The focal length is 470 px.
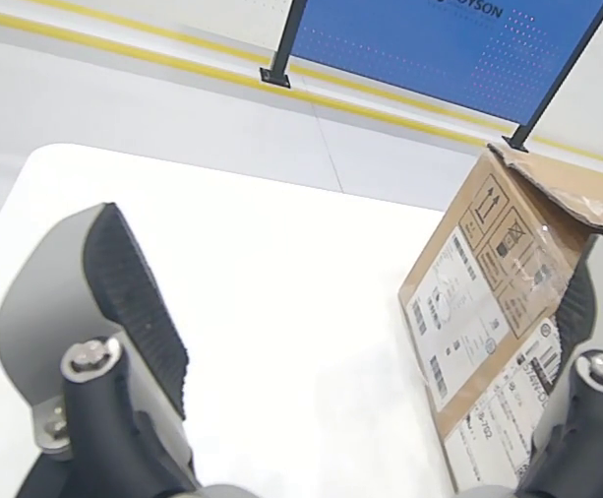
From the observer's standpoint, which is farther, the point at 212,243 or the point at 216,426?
the point at 212,243

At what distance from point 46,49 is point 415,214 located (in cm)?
173.1

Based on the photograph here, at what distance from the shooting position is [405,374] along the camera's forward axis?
1.222ft

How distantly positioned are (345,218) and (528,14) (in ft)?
7.121

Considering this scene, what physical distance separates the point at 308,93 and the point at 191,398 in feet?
6.723

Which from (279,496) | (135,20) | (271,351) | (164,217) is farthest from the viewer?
(135,20)

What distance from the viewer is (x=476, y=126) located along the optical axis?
2506 mm

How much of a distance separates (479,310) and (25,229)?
12.94 inches

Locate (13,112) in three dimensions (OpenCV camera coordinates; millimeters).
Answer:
(-843, -399, 1423)

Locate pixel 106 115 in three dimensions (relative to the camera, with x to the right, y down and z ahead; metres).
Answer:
(-0.633, -0.435, 1.568)

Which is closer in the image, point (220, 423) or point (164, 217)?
point (220, 423)

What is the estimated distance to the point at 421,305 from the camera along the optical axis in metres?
0.384

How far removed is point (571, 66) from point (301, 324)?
8.503ft

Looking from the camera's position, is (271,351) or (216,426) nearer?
(216,426)

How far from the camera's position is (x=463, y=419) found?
0.307 m

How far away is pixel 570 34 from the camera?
215.5 centimetres

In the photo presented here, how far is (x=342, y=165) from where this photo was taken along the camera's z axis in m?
1.823

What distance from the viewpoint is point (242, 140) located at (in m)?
1.734

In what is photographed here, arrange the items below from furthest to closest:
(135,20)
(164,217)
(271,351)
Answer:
(135,20) → (164,217) → (271,351)

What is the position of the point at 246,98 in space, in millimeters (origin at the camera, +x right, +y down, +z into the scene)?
(-231, -631, 1973)

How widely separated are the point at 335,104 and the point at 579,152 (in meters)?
1.668

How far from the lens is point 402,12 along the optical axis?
2036 mm

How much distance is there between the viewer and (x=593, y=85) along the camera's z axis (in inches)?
93.50
